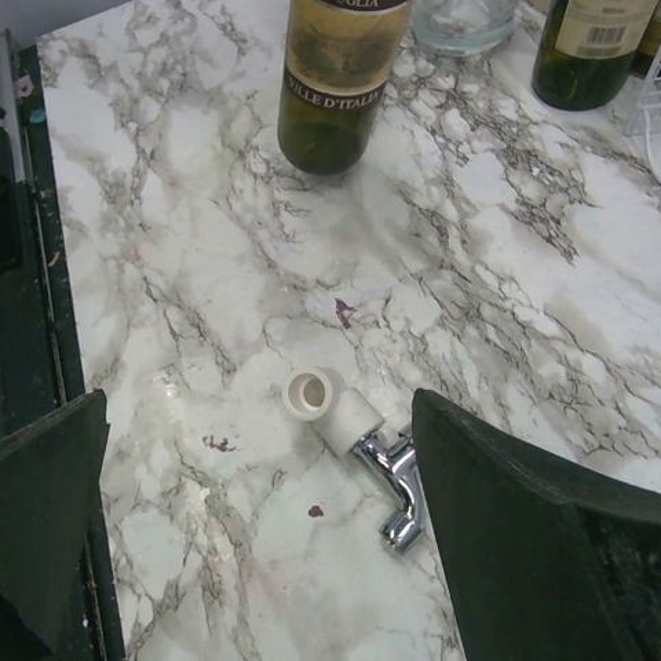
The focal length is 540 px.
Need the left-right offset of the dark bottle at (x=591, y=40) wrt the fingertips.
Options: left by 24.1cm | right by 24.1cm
right by 24.1cm
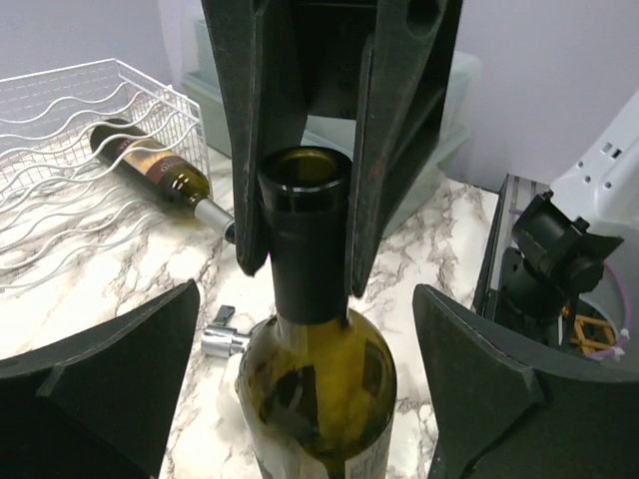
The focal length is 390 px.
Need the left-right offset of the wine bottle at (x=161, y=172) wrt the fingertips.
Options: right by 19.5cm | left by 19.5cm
left by 19.5cm
